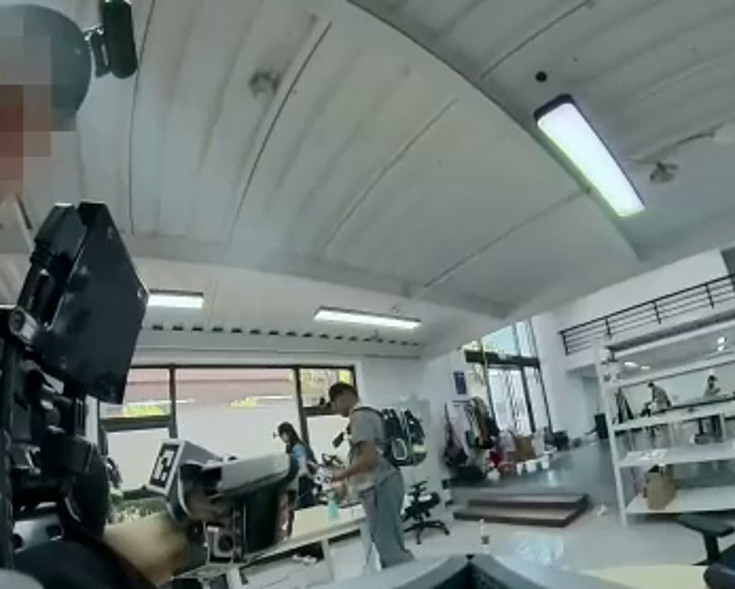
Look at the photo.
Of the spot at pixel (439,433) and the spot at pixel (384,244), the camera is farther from the spot at pixel (439,433).
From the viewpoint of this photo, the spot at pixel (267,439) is 4.17m away.
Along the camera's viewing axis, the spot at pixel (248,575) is 2.70m out.
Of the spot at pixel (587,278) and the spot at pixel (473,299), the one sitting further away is the spot at pixel (473,299).
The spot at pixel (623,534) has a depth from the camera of 1.61m.
